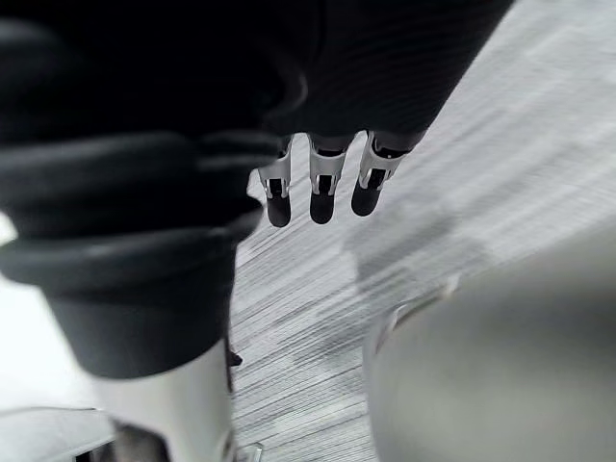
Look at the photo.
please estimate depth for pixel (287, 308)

Estimated at 26 inches.

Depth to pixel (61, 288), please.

Estimated at 2 inches.

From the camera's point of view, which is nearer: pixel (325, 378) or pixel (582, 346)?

Pixel (582, 346) is closer.

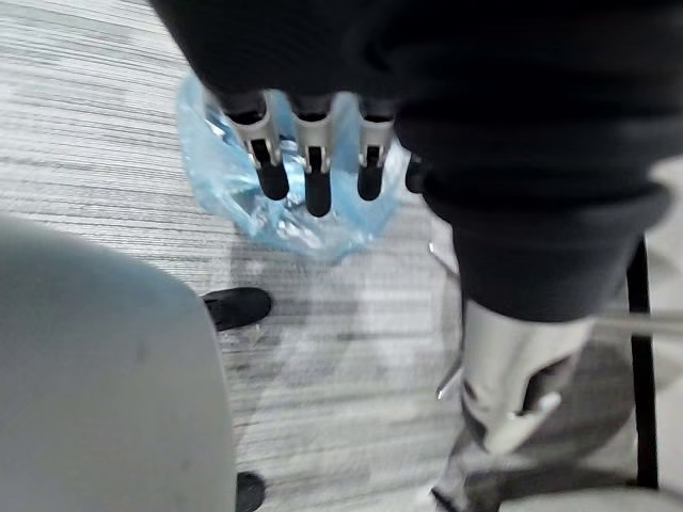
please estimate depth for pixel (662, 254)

Estimated at 31 inches.

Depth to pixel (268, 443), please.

Estimated at 22 inches.

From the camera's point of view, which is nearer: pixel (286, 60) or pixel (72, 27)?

Pixel (286, 60) is closer.

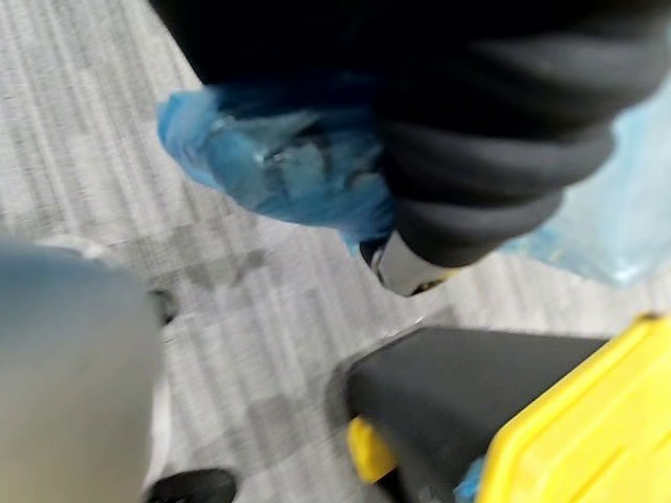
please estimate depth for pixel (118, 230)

Estimated at 20 inches.

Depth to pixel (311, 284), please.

Estimated at 24 inches.

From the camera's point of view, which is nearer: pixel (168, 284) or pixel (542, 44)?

Pixel (542, 44) is closer.

